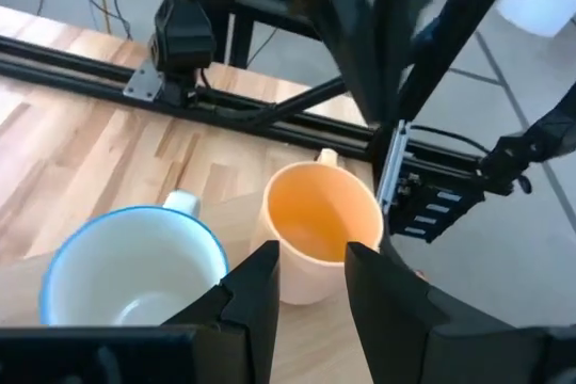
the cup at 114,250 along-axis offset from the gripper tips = 5 cm
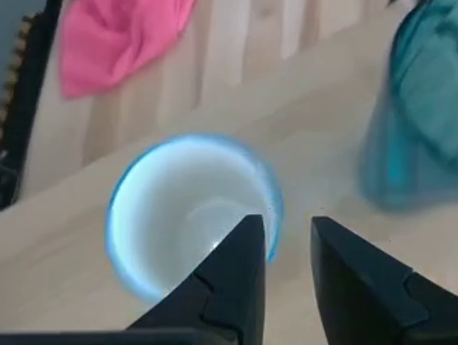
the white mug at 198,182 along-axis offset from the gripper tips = 14 cm
